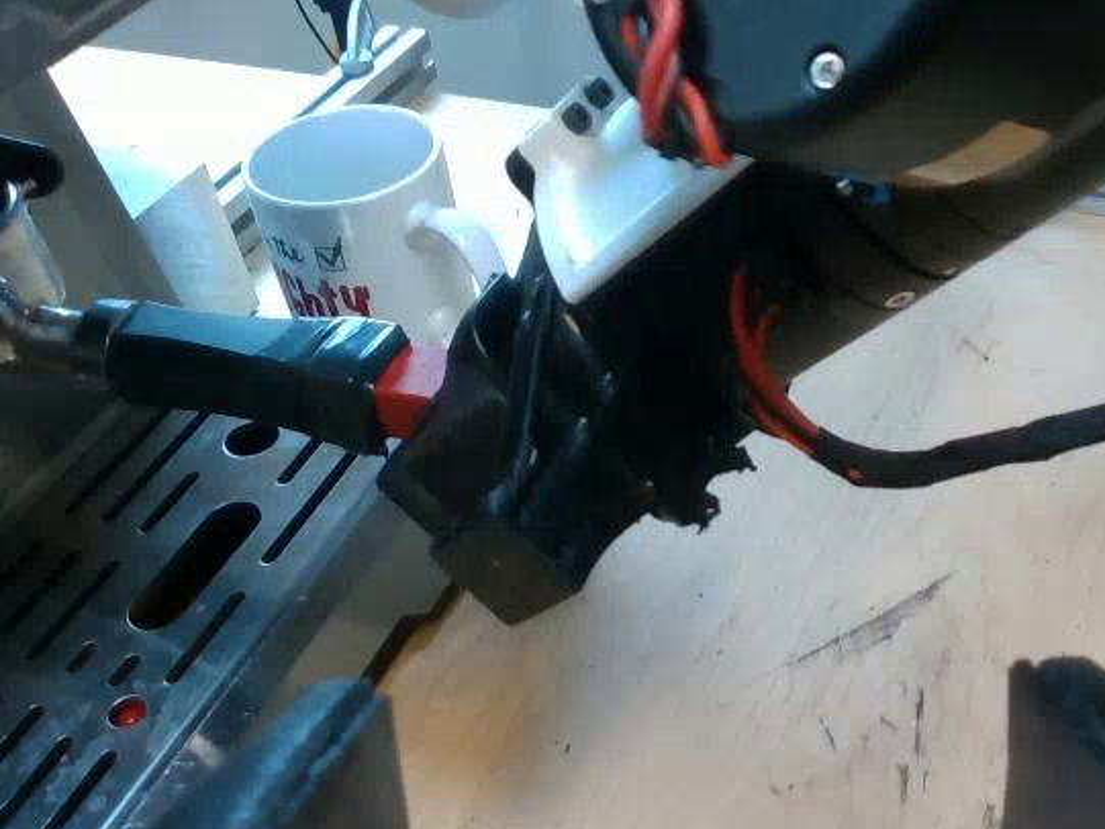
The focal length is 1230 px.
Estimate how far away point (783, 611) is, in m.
0.439
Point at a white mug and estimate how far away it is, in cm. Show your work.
Pixel: (348, 203)
Endpoints: (279, 278), (452, 191)
Size in the image = sqrt((452 - 279)^2 + (278 - 191)^2) = 194 px
Physical size: about 8.0 cm
Depth = focal length * physical size / size in the image = 1230 * 8.0 / 194 = 50.7 cm
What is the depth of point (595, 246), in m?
0.246
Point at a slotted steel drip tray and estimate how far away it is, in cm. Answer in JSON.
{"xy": [123, 619], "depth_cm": 38.1}
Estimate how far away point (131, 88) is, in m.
0.775
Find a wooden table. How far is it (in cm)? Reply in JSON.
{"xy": [860, 640], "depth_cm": 42.8}
